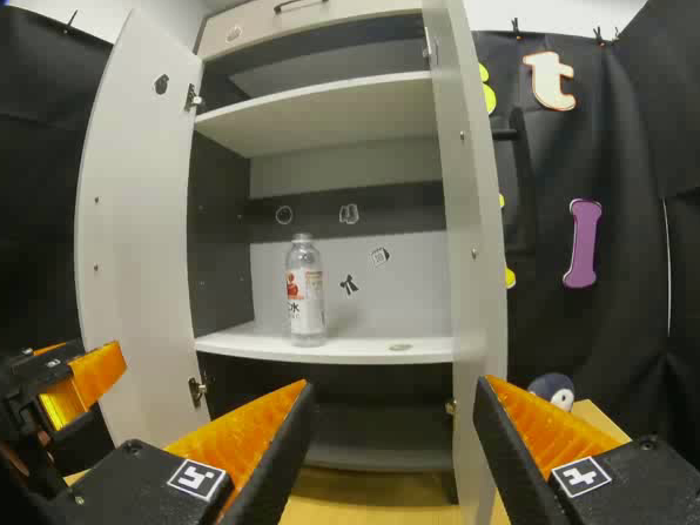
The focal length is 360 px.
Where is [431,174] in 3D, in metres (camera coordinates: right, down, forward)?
(0.177, -0.221, 0.750)

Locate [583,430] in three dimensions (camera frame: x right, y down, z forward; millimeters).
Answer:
(77, 66, 87)

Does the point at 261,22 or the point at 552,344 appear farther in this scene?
the point at 552,344

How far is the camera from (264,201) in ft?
2.805

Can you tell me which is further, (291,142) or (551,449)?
(291,142)

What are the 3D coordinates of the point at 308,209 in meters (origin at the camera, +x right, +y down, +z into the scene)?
(-0.099, -0.140, 0.829)

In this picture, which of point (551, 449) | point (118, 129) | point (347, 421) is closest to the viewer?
point (551, 449)

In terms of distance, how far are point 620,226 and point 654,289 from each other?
268 mm

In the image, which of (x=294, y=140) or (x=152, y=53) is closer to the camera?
(x=152, y=53)

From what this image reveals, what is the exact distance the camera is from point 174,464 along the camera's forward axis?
0.074m

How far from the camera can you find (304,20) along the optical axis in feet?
1.706

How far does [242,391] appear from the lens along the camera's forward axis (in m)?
0.740

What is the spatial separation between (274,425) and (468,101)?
0.272 metres

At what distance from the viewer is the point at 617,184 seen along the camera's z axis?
32.44 inches

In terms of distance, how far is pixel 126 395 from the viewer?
1.357 feet

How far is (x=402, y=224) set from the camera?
30.36 inches

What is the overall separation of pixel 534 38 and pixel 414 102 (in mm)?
856

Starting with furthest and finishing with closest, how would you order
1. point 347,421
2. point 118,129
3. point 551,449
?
point 347,421, point 118,129, point 551,449

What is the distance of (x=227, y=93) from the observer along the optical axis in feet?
2.299

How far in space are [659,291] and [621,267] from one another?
0.622 ft

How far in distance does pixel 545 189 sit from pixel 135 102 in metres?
1.017

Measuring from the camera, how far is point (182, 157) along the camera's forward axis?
0.595 meters

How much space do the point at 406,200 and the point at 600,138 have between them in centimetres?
71.6
